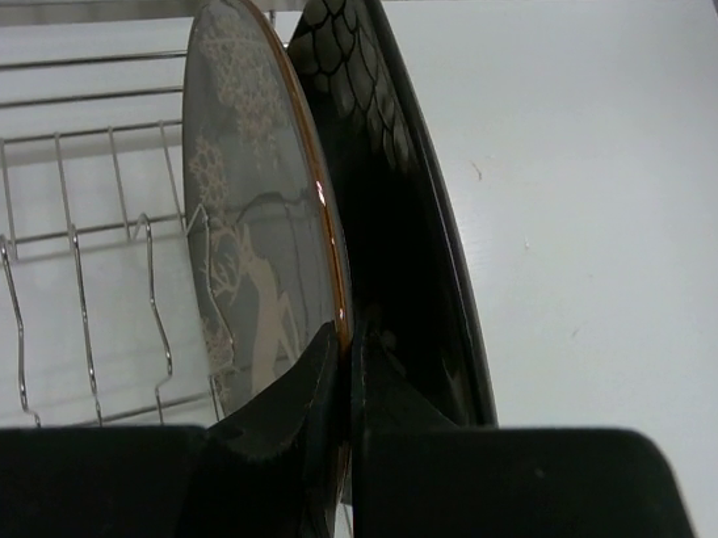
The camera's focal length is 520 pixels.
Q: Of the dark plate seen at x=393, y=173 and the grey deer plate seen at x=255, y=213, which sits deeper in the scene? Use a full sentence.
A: When the dark plate seen at x=393, y=173 and the grey deer plate seen at x=255, y=213 are compared by camera distance, the farther is the grey deer plate.
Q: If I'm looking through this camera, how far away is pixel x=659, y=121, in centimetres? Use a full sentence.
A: Relative to the camera, pixel x=659, y=121 sits at a depth of 45.5 centimetres.
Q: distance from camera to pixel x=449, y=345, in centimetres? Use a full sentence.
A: In this image, the depth of pixel x=449, y=345 is roughly 13.3 centimetres.
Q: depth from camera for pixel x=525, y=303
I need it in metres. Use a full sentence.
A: From the viewpoint of this photo, pixel x=525, y=303 is 0.383 metres away.
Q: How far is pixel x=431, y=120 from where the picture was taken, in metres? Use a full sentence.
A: Pixel x=431, y=120 lies at roughly 0.400 metres from the camera.
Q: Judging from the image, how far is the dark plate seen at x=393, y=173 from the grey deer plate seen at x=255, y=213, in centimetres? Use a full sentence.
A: A string stretched from the dark plate seen at x=393, y=173 to the grey deer plate seen at x=255, y=213 would measure 7.5 centimetres.
